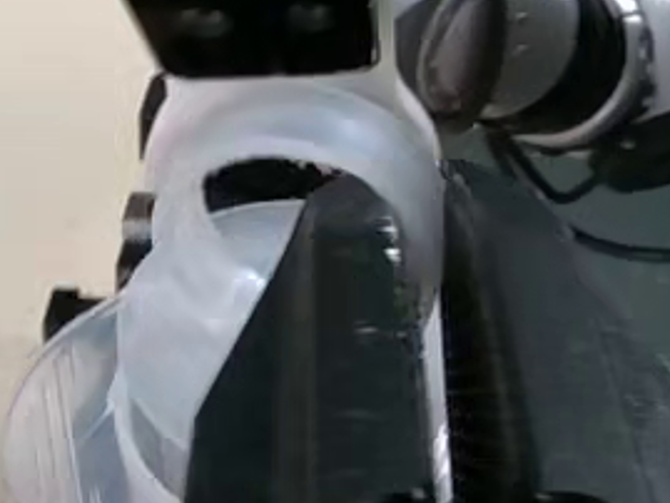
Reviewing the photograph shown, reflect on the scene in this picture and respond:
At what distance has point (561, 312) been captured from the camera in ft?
0.242

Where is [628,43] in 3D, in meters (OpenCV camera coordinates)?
(0.101, -0.071, 0.330)

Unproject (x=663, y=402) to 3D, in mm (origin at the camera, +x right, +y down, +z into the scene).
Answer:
(22, 10, 67)

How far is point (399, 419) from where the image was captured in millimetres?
63

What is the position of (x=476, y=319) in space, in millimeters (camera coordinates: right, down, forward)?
(11, 5, 78)

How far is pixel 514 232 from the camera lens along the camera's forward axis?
8.4 centimetres

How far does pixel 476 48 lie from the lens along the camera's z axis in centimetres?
27.5

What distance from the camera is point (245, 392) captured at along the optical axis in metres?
0.068

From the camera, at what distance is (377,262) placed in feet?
0.248

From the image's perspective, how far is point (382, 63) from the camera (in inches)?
5.97

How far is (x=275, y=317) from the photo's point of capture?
0.073m

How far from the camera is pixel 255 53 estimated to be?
149mm
